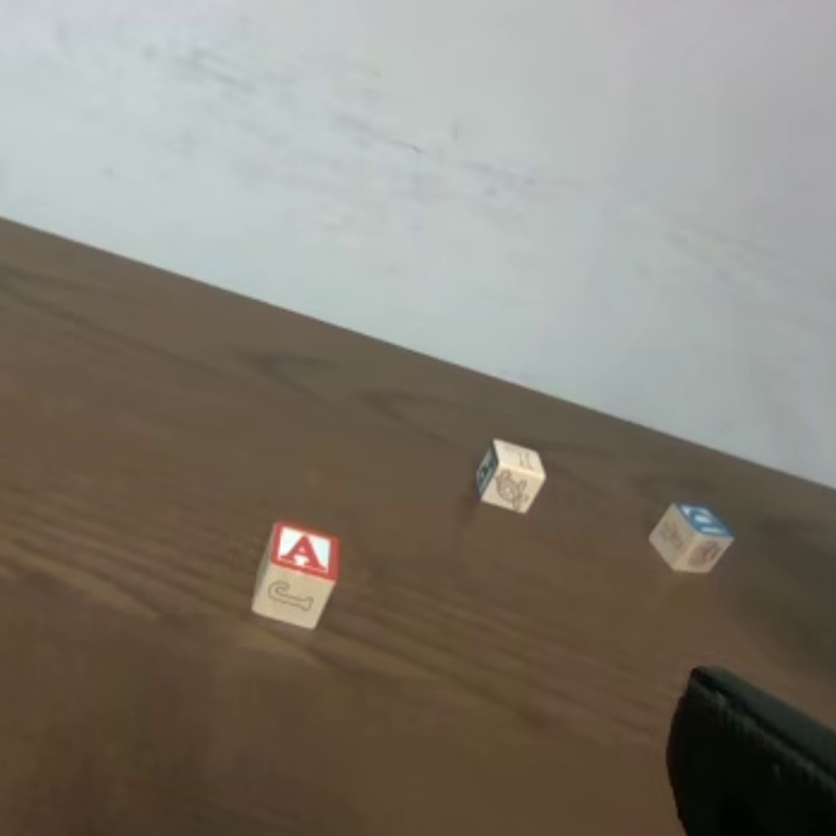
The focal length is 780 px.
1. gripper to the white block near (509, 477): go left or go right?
Right
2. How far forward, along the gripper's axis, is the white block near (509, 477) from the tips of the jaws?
329 millimeters
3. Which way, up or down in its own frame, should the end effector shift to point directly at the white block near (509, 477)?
Down
